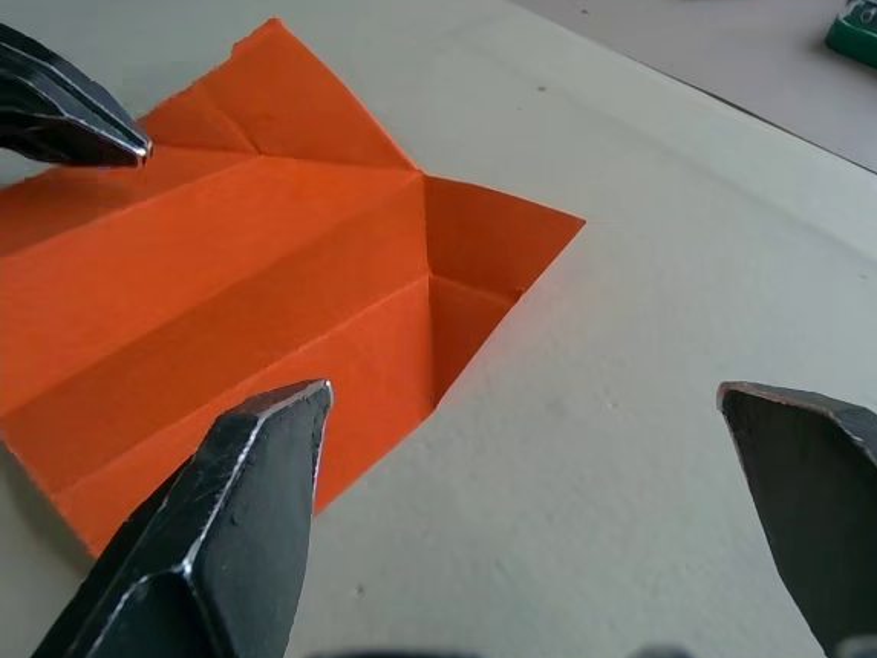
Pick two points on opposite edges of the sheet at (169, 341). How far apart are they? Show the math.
Real span ≈ 14.3 cm
Opposite edges: (21, 461), (405, 154)
Span in pixels = √((405 - 21)² + (461 - 154)²) = 492 px
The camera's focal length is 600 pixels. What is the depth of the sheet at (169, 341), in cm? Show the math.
Depth = focal length · real span / span in pixels = 600 · 14.3 / 492 = 17.4 cm
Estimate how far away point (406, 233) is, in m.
0.20
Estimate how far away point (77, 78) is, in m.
0.16
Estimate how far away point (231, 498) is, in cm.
6.6
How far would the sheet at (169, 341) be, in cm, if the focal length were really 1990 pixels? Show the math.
Depth = focal length · real span / span in pixels = 1990 · 14.3 / 492 = 57.8 cm
